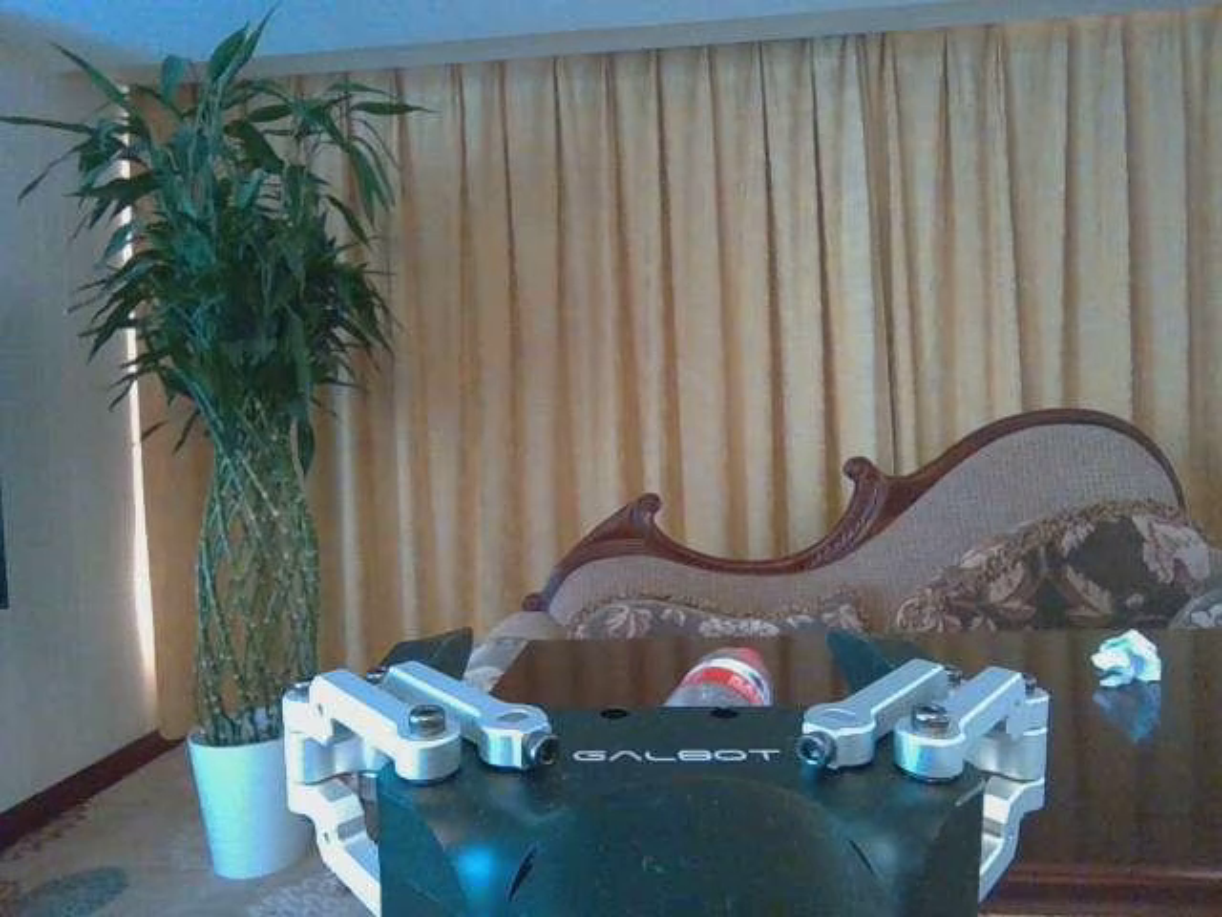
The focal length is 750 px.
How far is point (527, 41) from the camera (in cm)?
241.5
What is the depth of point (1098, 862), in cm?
38.1
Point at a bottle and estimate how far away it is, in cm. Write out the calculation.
Location: (724, 677)
Edges: (684, 678), (770, 678)
Size in the image = 770 - 684 = 86 px
Actual size ≈ 5.9 cm
Distance from the camera = focal length · actual size / size in the image = 750 · 5.9 / 86 = 51.5 cm
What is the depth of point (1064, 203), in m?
2.43
